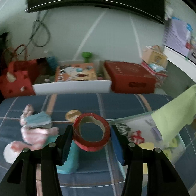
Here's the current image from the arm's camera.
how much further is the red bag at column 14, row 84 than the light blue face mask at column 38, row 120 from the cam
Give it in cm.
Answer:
11.0 centimetres
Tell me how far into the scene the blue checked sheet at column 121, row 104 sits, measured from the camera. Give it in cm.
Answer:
39.0 centimetres
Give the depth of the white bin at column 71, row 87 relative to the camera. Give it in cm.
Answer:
43.2 centimetres
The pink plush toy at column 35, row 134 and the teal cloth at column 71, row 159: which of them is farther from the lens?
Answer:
the pink plush toy
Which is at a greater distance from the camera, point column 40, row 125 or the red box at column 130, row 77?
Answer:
the red box at column 130, row 77
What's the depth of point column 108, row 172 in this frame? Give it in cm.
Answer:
18.9 centimetres
